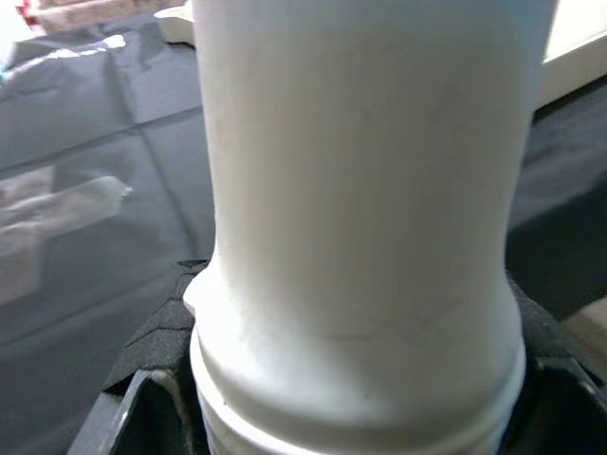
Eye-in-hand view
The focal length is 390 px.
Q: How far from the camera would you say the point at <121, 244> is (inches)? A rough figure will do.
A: Around 9 in.
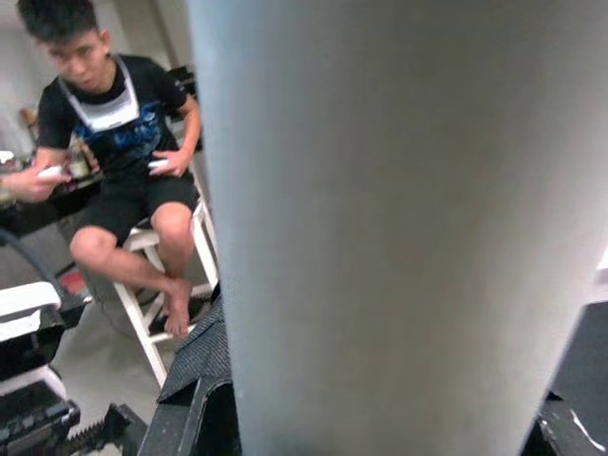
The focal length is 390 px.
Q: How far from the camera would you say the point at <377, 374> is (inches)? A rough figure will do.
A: Around 2 in.
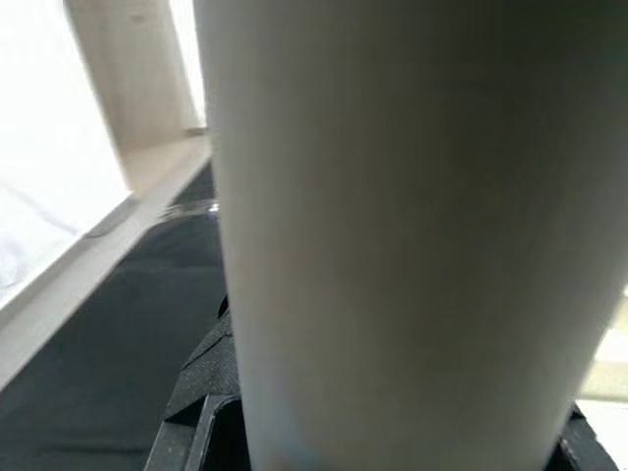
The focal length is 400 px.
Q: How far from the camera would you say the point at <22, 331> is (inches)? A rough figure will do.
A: Around 14 in.
